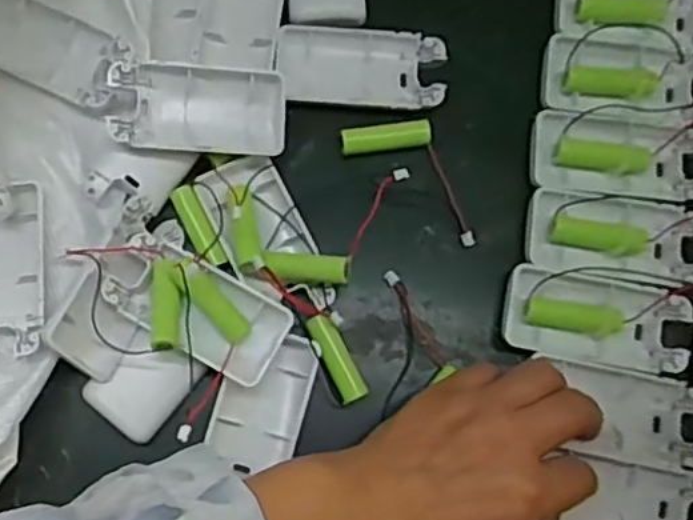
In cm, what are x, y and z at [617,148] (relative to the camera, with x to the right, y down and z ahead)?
(14.3, -5.9, 45.0)

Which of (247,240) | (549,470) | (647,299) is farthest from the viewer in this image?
(647,299)

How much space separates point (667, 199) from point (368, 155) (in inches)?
6.39

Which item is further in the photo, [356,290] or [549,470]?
[356,290]

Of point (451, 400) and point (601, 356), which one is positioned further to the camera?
point (601, 356)

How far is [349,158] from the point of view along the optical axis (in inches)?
17.68

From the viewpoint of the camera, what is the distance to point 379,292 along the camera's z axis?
429 mm

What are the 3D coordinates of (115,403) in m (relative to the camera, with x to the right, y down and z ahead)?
(-0.121, 0.075, 0.387)

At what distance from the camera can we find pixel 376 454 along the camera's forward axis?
36.2 cm

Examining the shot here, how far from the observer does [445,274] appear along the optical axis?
439mm

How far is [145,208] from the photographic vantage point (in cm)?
39.7

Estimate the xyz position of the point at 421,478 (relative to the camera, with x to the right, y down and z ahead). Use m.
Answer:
(0.032, 0.098, 0.351)

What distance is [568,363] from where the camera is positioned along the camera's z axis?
17.06 inches

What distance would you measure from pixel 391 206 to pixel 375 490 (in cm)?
16.1

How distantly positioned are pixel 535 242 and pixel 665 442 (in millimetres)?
125

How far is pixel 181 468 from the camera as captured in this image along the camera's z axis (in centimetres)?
35.8

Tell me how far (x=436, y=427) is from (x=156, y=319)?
144 mm

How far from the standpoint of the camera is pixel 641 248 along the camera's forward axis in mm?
437

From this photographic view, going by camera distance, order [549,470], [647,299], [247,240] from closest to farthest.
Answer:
1. [549,470]
2. [247,240]
3. [647,299]

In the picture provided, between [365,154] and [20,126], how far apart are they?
0.19 meters

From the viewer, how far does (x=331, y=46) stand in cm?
45.1

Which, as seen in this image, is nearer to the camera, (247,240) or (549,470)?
(549,470)

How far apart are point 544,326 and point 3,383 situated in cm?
28.6
